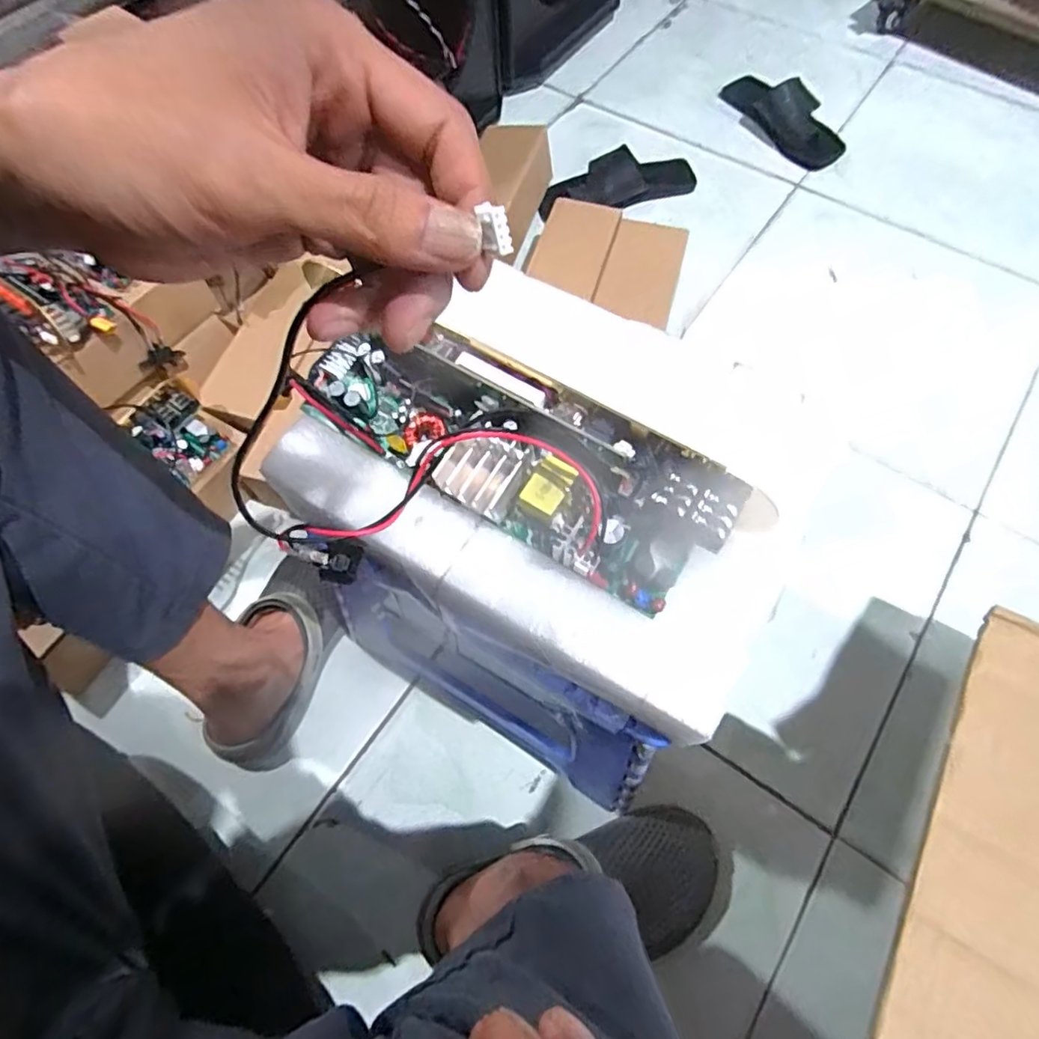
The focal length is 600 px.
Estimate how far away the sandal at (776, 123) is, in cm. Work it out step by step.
Opposite edges: (744, 75), (837, 160)
True span ≈ 20.2 cm
Span in the image = √((837 − 744)² + (160 − 75)²) = 126 px
Depth = focal length × true span ÷ span in the image = 600 × 20.2 ÷ 126 = 96.2 cm
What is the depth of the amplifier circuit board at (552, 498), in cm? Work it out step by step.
Opposite edges: (348, 340), (715, 553)
True span ≈ 22.7 cm
Span in the image = √((715 − 348)² + (553 − 340)²) = 424 px
Depth = focal length × true span ÷ span in the image = 600 × 22.7 ÷ 424 = 32.1 cm
